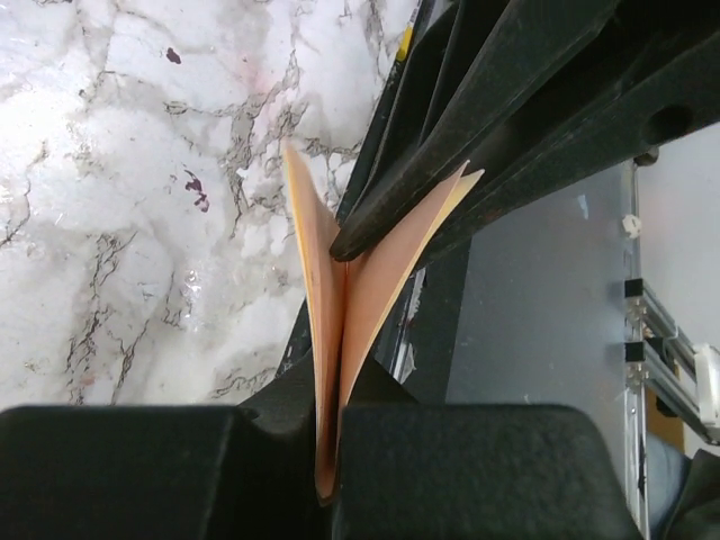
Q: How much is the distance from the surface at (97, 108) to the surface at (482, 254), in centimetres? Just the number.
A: 33.7
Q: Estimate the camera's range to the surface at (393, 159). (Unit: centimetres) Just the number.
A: 11.3
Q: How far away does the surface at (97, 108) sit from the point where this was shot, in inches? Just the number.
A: 8.8
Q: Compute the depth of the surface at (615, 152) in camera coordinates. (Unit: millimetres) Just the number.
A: 98
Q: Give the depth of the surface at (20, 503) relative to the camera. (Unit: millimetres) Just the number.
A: 30
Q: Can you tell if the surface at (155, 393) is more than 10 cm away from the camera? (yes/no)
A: yes
